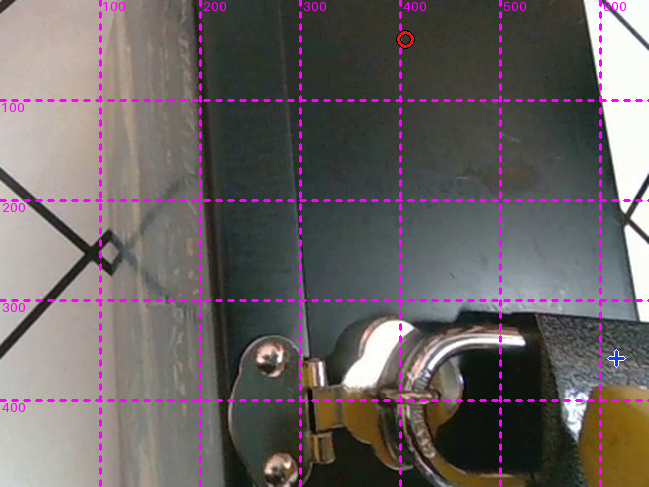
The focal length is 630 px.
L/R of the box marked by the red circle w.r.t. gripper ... right
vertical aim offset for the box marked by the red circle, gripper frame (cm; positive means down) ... -4
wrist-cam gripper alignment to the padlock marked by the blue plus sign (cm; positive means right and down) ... (+6, +0)
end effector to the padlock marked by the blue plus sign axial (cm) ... 1
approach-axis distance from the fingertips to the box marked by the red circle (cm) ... 5
